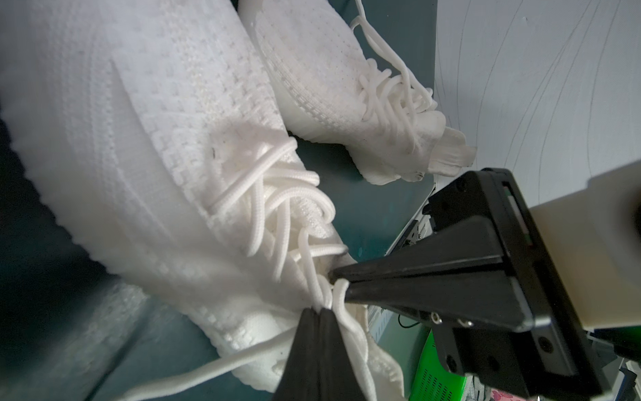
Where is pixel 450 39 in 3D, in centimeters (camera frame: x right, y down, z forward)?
(31.2, -36.5, 54.2)

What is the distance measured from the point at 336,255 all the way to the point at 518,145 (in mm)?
637

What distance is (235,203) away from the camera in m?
0.09

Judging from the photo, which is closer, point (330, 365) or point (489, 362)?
point (330, 365)

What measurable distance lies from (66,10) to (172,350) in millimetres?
140

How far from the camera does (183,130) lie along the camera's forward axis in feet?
0.25

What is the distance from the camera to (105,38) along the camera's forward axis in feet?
0.21

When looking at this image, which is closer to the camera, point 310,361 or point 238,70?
point 310,361

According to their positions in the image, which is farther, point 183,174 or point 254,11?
point 254,11

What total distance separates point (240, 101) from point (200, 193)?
38 millimetres

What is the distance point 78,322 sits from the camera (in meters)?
0.09

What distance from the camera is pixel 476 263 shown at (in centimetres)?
10.5

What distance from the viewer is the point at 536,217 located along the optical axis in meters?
0.12

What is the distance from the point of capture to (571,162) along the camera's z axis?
0.49m

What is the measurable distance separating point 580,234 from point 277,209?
12.9 cm

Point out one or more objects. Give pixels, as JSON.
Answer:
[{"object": "lace strand", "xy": [309, 268]}]

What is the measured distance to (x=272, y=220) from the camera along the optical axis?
96 mm

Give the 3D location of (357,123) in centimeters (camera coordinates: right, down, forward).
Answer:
(2.6, -5.2, 16.3)
